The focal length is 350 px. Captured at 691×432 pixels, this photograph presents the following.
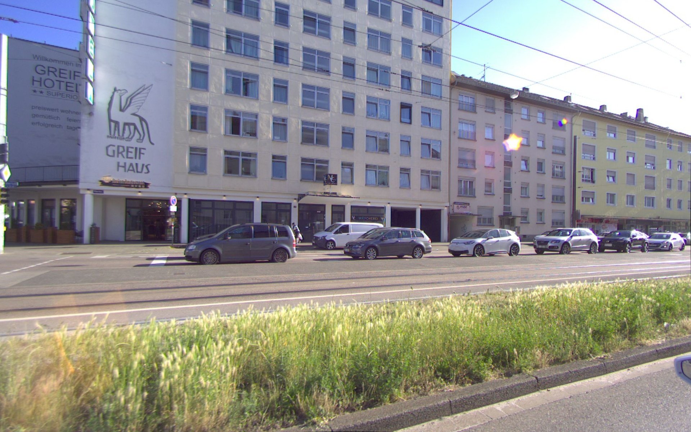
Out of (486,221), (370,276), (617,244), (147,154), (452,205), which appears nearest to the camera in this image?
(370,276)

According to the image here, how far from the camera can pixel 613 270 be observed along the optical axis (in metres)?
12.2

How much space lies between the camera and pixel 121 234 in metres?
25.2

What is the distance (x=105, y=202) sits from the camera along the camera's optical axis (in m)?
25.9

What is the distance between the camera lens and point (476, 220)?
36.4m

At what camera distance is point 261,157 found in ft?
86.2

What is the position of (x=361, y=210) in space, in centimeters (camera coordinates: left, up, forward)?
(-113, 65, 3050)

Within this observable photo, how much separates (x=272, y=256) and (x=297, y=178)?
14084mm

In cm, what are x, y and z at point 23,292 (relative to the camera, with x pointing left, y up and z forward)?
(658, -144, 719)

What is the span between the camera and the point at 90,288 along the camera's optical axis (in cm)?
767

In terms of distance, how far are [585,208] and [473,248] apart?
34402mm

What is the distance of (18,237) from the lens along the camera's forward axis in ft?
75.6

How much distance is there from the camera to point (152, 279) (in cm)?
884

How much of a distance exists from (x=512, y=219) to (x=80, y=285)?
38710mm

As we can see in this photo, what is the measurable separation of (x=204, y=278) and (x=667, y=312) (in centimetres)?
932

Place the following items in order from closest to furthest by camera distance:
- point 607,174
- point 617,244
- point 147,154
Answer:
point 147,154
point 617,244
point 607,174

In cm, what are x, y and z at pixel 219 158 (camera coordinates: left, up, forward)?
(908, 406, 2503)

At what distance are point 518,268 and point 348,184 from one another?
1837cm

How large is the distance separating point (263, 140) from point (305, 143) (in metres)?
3.21

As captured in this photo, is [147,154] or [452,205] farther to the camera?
[452,205]

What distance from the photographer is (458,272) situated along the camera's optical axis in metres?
11.3

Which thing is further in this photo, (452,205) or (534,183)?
(534,183)

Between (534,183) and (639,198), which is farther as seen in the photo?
(639,198)
